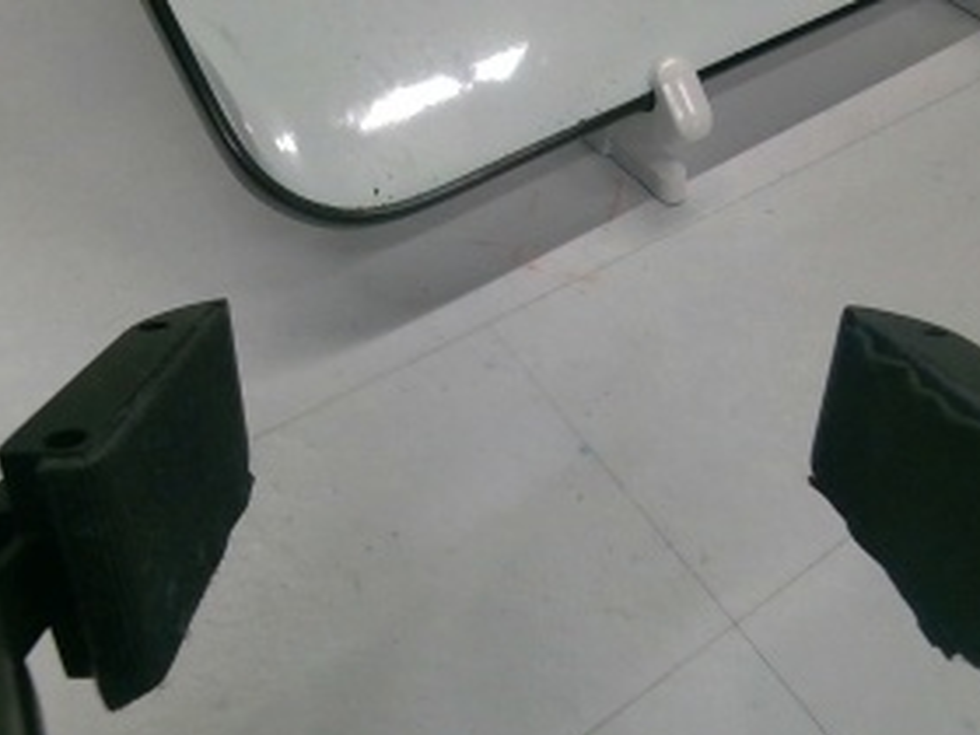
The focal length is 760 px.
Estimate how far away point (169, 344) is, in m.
0.089
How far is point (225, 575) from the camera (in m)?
0.154
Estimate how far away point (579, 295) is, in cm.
19.9
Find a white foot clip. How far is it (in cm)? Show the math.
Pixel: (642, 138)
Edges: (633, 173), (705, 97)
Apparent span = √((705 - 633)² + (173 - 97)²) = 105 px
Actual span ≈ 3.0 cm
Depth = focal length · actual span / apparent span = 760 · 3.0 / 105 = 21.7 cm
